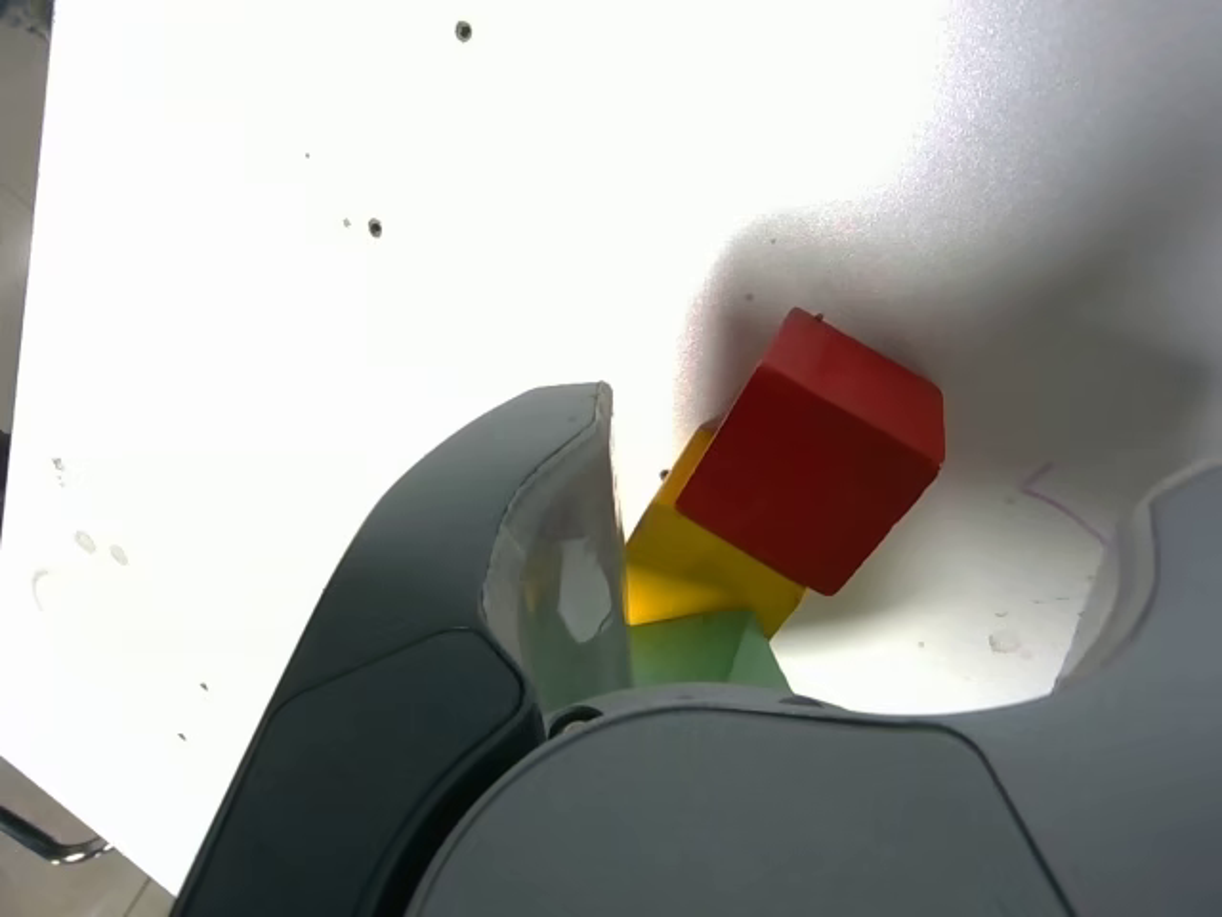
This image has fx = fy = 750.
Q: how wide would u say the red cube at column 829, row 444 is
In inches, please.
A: About 1.5 inches across.
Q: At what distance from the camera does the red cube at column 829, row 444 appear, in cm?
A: Looks like 14.4 centimeters.
